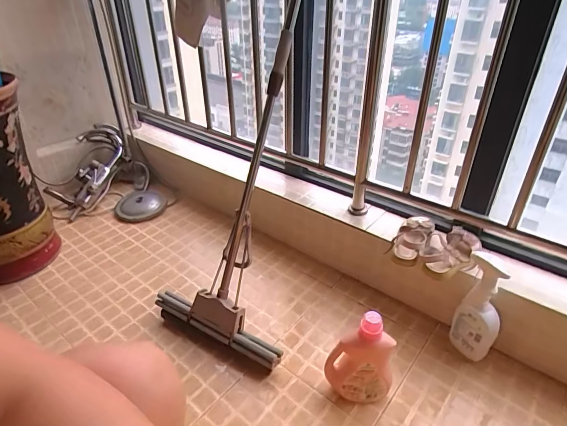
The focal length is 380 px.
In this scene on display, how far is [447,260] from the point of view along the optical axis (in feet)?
3.223

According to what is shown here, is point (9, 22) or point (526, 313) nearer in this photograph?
point (526, 313)

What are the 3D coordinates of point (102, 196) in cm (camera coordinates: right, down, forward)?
(-76.4, -7.1, 161.7)

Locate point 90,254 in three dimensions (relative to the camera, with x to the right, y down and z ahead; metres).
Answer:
(-0.683, 0.145, 1.352)

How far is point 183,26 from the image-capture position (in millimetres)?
1194

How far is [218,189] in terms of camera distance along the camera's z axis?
5.050ft

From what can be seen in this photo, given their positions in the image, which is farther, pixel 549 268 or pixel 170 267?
pixel 170 267

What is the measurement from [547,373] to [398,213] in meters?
0.552

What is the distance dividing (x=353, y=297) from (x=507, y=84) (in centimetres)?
72.3

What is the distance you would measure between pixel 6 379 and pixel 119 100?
5.264 ft

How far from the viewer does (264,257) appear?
137.0cm

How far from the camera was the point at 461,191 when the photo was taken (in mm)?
1057

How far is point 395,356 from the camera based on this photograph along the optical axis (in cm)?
101.9

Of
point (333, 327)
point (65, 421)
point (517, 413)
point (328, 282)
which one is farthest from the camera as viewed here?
point (328, 282)

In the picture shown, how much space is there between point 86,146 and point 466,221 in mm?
1496

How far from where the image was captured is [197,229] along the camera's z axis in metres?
1.510

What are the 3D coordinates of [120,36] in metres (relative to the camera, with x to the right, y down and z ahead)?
(-0.660, -0.717, 1.550)

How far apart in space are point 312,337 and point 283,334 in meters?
0.080

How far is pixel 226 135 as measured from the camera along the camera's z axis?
1479mm

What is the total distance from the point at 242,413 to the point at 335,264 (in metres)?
0.566

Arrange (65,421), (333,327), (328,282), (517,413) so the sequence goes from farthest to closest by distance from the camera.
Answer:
1. (328,282)
2. (333,327)
3. (517,413)
4. (65,421)

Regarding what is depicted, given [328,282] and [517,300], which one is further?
[328,282]

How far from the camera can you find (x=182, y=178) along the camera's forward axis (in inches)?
64.82
